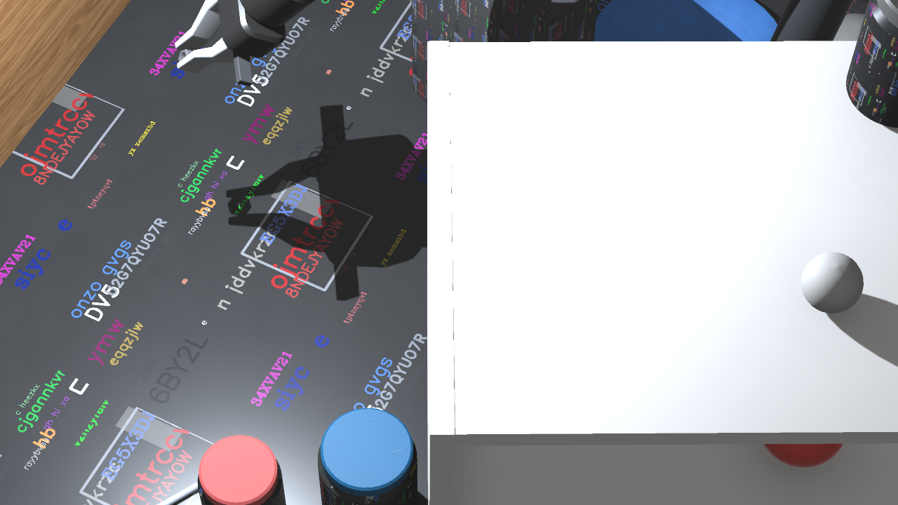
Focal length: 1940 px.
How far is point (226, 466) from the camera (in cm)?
159.3
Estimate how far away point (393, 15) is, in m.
2.027
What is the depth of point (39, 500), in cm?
172.3
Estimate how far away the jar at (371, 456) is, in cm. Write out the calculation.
Real span ≈ 8.2 cm
Opposite edges: (318, 456), (417, 456)
Apparent span = 417 - 318 = 99 px
Depth = focal length * real span / apparent span = 1940 * 8.2 / 99 = 160.7 cm
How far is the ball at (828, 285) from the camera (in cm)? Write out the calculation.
Real span ≈ 3.9 cm
Opposite edges: (810, 304), (854, 260)
Apparent span = sqrt((854 - 810)^2 + (304 - 260)^2) = 62 px
Depth = focal length * real span / apparent span = 1940 * 3.9 / 62 = 122.0 cm
